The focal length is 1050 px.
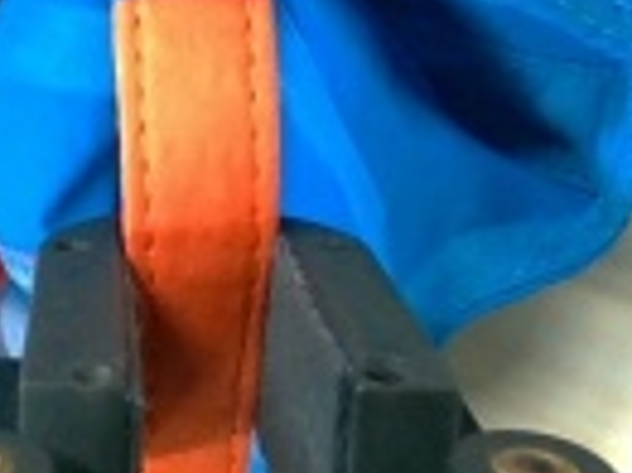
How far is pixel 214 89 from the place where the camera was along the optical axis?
0.317 ft

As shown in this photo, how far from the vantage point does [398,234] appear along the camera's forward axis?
0.121 m

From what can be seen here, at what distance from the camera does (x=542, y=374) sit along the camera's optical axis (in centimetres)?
15.3

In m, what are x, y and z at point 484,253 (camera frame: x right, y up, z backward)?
(0.019, -0.002, -0.131)

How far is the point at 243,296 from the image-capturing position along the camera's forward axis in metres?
0.106

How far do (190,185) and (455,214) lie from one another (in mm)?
39

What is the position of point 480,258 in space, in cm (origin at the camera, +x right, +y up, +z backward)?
(1.9, -0.3, -13.1)

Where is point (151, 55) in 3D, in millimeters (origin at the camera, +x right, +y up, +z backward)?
(-15, 17, -95)

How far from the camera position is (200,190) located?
0.099 metres

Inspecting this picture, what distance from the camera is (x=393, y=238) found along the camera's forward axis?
4.75 inches

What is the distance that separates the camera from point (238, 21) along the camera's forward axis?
0.096m

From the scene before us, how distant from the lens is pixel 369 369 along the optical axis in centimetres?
7.9

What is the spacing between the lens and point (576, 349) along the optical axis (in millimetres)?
144
